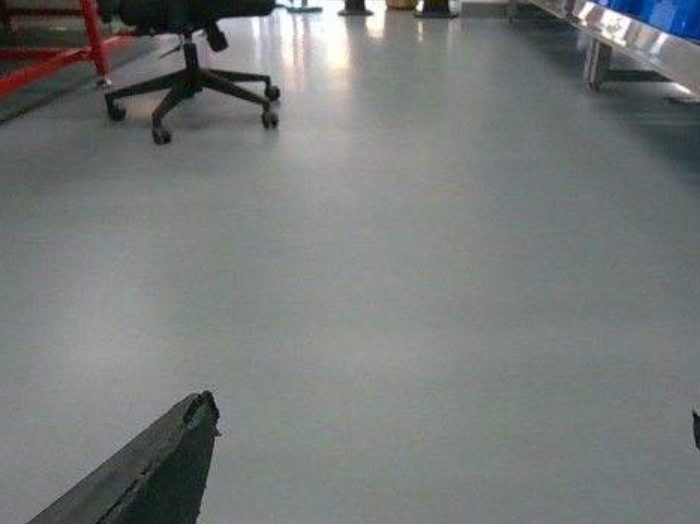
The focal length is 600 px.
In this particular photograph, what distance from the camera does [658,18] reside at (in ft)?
5.512

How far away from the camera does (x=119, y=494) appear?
0.254 feet

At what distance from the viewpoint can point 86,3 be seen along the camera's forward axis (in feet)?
8.544

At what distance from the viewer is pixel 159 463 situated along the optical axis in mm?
85

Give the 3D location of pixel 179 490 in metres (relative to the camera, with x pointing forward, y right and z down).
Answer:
(0.090, -0.025, 0.034)

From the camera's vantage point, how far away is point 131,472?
81 mm

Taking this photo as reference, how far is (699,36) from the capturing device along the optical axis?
1.541 meters

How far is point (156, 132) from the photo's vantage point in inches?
80.07

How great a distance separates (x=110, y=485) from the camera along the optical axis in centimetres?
7.9

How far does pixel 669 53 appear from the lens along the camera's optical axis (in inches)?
61.97
